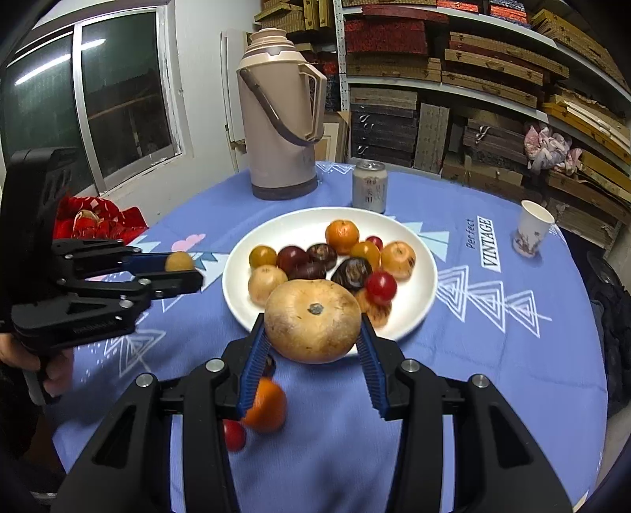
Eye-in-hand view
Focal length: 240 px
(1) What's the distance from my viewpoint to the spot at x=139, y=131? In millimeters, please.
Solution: 1002 mm.
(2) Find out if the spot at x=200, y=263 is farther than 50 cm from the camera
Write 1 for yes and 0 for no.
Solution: 0
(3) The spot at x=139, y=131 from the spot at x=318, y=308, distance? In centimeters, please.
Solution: 156.1 cm.
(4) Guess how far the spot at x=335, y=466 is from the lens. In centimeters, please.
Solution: 14.0 cm.
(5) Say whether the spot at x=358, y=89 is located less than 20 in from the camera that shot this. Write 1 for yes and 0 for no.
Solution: 0
